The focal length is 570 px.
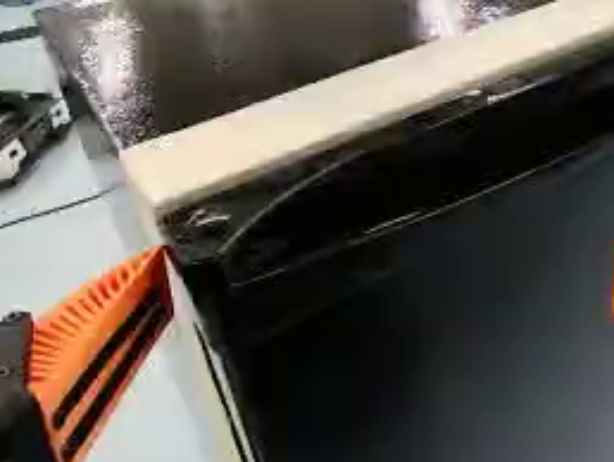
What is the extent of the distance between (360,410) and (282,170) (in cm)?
8.8

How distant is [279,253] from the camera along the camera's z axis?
0.17 meters

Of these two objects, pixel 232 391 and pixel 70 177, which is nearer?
pixel 232 391

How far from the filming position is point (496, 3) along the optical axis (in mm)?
292

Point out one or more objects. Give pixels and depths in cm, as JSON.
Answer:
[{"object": "pale strip", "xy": [412, 79], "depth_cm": 21.9}, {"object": "door", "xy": [508, 375], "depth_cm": 24.6}]

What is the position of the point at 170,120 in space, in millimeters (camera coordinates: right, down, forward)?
(-52, -43, 224)

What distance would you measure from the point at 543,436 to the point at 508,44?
195 millimetres

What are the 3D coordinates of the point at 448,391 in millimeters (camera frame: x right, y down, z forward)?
(56, 62, 229)

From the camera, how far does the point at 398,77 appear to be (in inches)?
8.81

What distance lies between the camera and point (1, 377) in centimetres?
13.3

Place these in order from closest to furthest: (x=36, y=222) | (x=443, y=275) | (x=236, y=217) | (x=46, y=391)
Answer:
(x=46, y=391), (x=236, y=217), (x=443, y=275), (x=36, y=222)

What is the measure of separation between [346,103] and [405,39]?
76 mm

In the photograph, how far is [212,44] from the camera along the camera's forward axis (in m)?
0.30

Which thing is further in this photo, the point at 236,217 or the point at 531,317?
the point at 531,317

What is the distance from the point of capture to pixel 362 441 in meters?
0.21

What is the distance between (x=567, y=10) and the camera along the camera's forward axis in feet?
0.87

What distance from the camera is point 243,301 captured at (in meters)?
0.16

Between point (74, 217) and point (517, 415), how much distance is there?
1.69 meters
